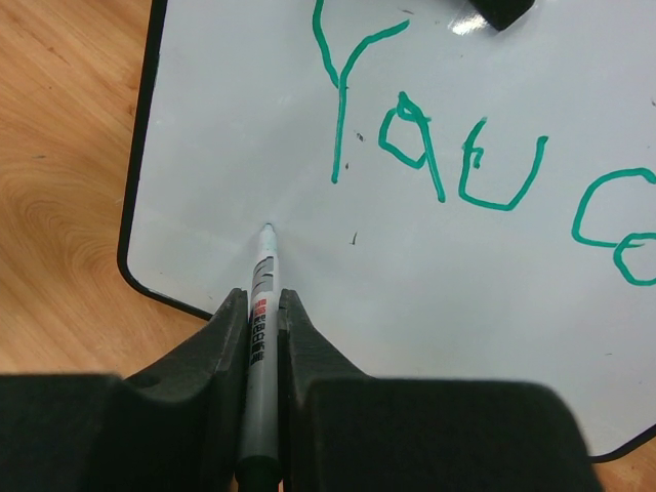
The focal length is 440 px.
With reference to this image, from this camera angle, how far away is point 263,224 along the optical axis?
209 millimetres

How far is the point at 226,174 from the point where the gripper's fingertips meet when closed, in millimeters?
74

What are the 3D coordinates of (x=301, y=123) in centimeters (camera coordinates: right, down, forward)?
(-1.1, -5.0, 17.9)

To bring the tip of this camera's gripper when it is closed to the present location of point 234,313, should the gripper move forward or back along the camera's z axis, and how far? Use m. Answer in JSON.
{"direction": "back", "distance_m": 0.031}

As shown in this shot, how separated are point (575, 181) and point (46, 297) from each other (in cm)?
27.5

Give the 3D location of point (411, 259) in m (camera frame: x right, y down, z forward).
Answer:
(0.039, 0.006, 0.213)

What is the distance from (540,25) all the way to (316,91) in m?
0.078

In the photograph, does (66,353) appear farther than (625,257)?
Yes

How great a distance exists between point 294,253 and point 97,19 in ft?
0.844

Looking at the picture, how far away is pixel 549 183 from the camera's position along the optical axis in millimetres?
184

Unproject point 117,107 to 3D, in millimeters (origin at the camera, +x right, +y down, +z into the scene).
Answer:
(-149, -98, 296)

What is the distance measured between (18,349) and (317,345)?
220mm

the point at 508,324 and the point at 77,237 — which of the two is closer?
the point at 508,324

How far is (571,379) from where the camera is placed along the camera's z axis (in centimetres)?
24.7

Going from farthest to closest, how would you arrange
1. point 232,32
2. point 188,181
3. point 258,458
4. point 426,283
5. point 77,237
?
point 77,237 > point 426,283 > point 188,181 > point 232,32 > point 258,458

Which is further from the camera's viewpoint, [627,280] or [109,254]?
[109,254]

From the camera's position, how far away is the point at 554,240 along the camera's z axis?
19.9 cm

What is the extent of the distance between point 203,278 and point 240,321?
0.128m

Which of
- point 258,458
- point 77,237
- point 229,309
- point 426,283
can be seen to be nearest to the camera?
point 258,458

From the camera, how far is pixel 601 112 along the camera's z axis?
0.541 ft

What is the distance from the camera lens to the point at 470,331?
0.235 m

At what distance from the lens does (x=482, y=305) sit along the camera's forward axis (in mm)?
226

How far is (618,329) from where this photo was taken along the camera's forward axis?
8.86 inches

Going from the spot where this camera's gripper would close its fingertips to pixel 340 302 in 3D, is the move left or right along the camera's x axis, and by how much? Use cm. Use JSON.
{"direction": "right", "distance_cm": 2.7}

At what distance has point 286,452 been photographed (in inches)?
3.29

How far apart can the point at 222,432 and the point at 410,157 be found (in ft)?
0.452

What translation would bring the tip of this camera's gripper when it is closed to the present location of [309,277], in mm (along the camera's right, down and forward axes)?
(11, -3, 76)
